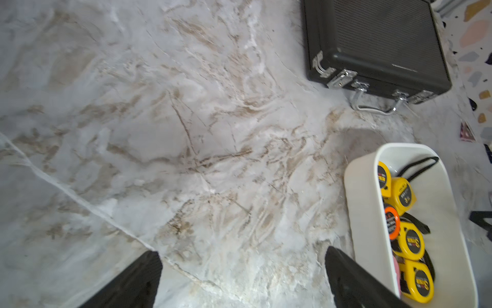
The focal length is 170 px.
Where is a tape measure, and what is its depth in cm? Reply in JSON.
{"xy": [409, 245], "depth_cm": 27.9}
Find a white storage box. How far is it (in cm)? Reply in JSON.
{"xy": [434, 207], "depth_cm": 29.9}
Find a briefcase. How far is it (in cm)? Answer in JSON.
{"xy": [375, 50], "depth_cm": 28.3}
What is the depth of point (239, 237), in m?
0.227
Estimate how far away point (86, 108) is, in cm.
20.4
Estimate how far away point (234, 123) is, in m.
0.256
